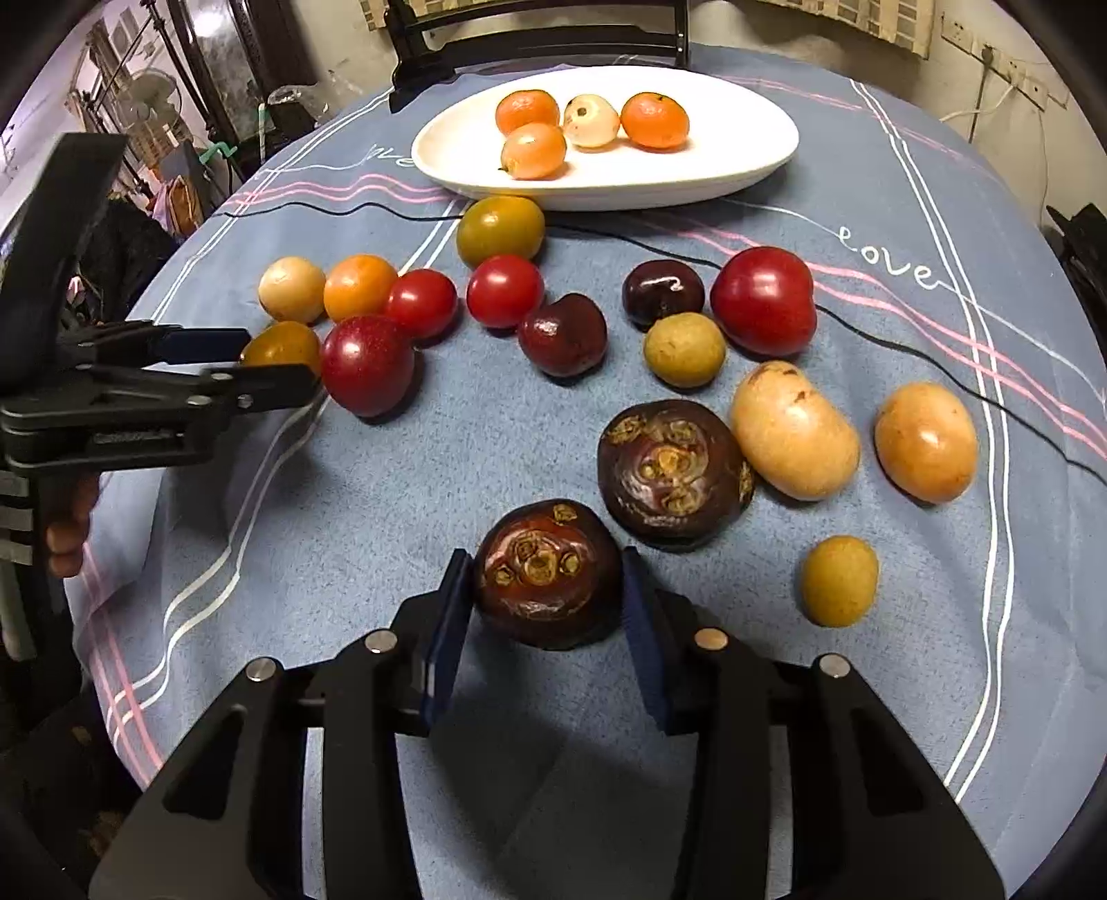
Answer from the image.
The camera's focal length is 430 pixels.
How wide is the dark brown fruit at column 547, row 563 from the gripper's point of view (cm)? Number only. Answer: 3.8
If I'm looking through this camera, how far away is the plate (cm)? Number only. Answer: 20.5
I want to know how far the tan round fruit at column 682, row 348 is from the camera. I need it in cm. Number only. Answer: 13.3
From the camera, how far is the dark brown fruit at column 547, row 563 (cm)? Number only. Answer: 10.6
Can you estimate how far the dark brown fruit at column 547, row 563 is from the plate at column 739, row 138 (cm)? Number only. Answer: 28.8
